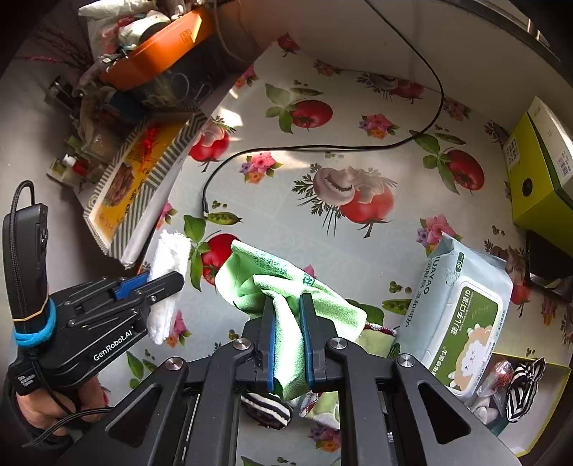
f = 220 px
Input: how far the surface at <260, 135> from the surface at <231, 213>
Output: 5.2 inches
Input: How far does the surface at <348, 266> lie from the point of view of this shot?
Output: 8.9 inches
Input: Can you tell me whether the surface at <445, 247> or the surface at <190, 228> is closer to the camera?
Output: The surface at <445, 247>
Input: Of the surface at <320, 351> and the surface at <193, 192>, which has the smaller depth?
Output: The surface at <320, 351>
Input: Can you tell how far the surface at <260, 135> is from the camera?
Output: 12.0 inches
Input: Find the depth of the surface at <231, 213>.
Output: 11.0 inches
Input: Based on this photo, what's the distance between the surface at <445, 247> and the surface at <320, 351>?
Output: 6.6 inches
